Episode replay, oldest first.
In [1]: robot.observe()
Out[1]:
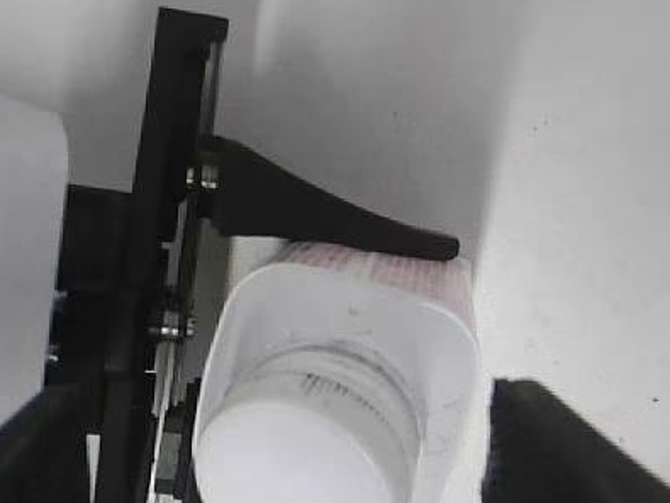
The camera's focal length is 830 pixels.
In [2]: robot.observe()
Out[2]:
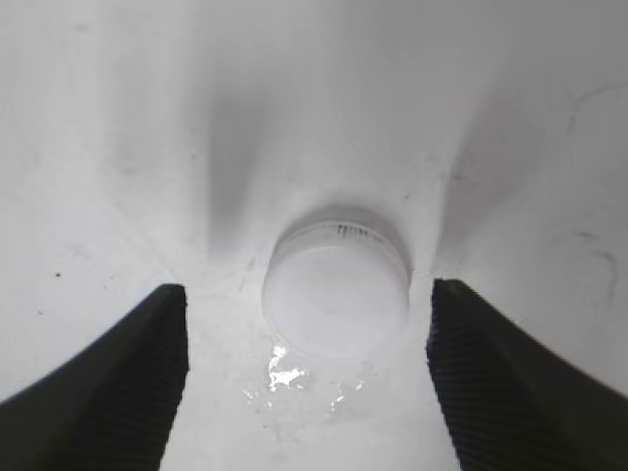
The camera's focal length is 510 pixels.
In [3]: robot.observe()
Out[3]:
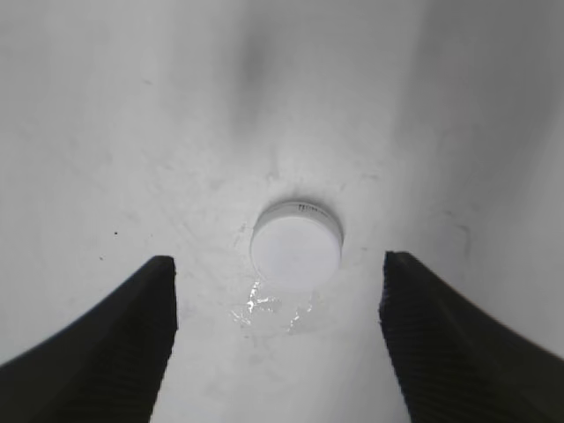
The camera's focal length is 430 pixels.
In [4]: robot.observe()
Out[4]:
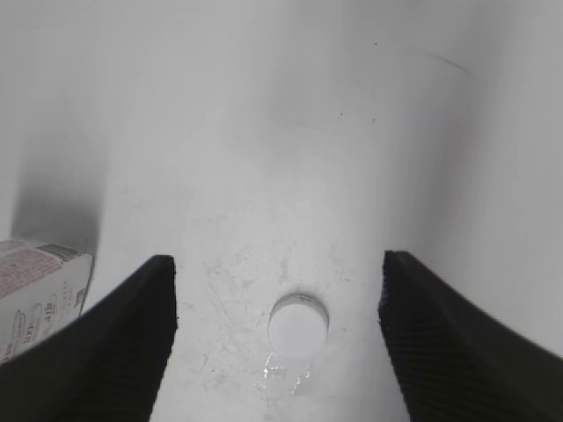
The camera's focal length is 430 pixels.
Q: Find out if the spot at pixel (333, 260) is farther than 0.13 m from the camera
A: Yes
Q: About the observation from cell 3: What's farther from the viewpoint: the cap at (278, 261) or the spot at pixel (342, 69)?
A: The cap at (278, 261)
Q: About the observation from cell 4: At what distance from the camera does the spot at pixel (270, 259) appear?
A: 0.285 m
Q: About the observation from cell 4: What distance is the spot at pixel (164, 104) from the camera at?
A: 0.269 m
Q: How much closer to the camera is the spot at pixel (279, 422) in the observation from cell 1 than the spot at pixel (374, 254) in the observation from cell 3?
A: 0.047 m
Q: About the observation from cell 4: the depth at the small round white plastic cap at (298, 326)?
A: 0.281 m
